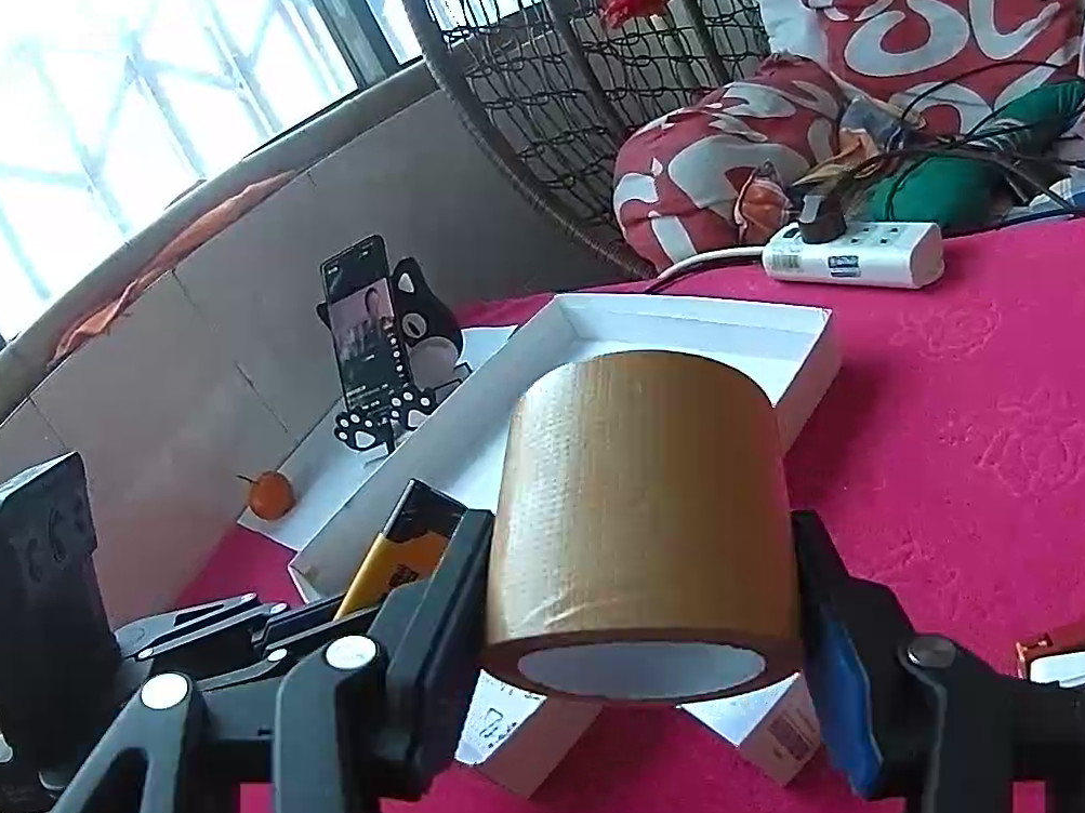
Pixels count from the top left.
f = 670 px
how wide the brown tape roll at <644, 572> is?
4.5 cm

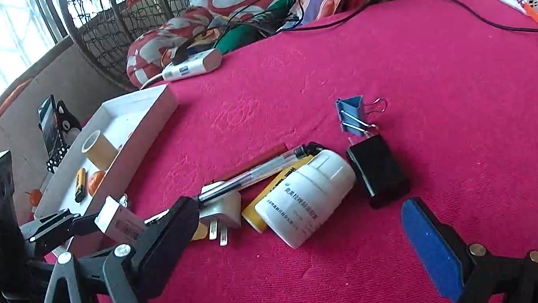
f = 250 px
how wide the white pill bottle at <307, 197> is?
3.4 cm

